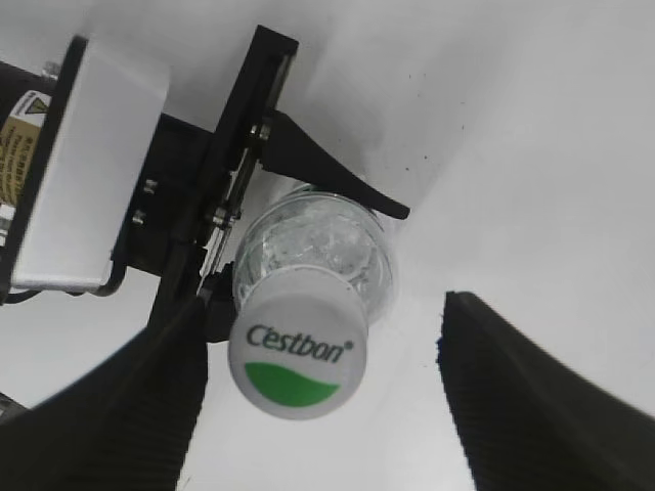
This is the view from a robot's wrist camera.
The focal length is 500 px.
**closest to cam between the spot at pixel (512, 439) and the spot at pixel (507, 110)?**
the spot at pixel (512, 439)

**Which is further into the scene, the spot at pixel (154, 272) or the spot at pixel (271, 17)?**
the spot at pixel (271, 17)

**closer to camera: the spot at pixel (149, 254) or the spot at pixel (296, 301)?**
the spot at pixel (296, 301)

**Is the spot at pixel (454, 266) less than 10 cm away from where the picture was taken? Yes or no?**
no

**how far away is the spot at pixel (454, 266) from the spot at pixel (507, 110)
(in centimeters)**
~8.8 cm

